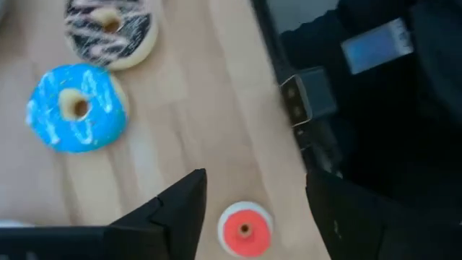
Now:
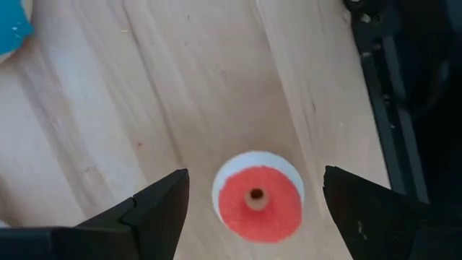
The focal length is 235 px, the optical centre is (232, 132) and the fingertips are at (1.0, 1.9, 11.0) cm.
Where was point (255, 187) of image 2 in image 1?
[244, 223]
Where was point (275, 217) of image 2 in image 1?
[255, 241]
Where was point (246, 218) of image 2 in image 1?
[239, 243]
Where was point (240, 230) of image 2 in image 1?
[236, 250]
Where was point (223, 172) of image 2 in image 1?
[225, 215]
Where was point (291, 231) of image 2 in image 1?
[265, 249]
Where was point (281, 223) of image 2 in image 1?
[259, 245]
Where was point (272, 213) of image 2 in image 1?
[254, 239]
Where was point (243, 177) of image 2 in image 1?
[237, 216]
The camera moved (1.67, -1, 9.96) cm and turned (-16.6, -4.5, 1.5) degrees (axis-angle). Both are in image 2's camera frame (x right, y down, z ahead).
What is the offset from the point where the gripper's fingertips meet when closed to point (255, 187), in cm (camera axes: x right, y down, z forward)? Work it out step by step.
In image 1: (244, 223)
Lens distortion: small
Without the rotation = (244, 223) rotated by (16.6, 4.5, -1.5) degrees = (263, 151)
Parallax in y = 151 - 187 = -36 px
Pixels from centre = 151 - 132 = 19 px
Depth = (focal length * move down - pixels from centre * move ahead) / parallax = (235 * (-1) - 19 * 9.96) / (-36) = (-235 - 189.24) / (-36) = -424.24 / (-36) = 11.8 cm
Right of the camera = (x - centre x) * depth / focal length = (255 - 232) * 11.8 / 235 = 1.2 cm
Down from the camera = (y - centre y) * depth / focal length = (187 - 132) * 11.8 / 235 = 2.8 cm
From the fingertips = (right, down, depth) - fingertips = (1.2, 2.8, 11.8) - (1.0, 1.9, 11.0) = (0.2, 0.9, 0.8) cm
Between the fingers? maybe
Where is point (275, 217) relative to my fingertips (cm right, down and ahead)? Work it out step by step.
In image 1: (255, 241)
Lens distortion: small
Without the rotation = (255, 241) rotated by (16.6, 4.5, -1.5) degrees = (273, 166)
Parallax in y = 166 - 217 = -51 px
Pixels from centre = 166 - 132 = 34 px
Depth = (focal length * move down - pixels from centre * move ahead) / parallax = (235 * (-1) - 34 * 9.96) / (-51) = (-235 - 338.64) / (-51) = -573.64 / (-51) = 11.2 cm
Right of the camera = (x - centre x) * depth / focal length = (275 - 232) * 11.2 / 235 = 2.0 cm
Down from the camera = (y - centre y) * depth / focal length = (217 - 132) * 11.2 / 235 = 4.1 cm
From the fingertips = (right, down, depth) - fingertips = (2.0, 4.1, 11.2) - (1.0, 1.9, 11.0) = (1.0, 2.2, 0.2) cm
Between the fingers? no
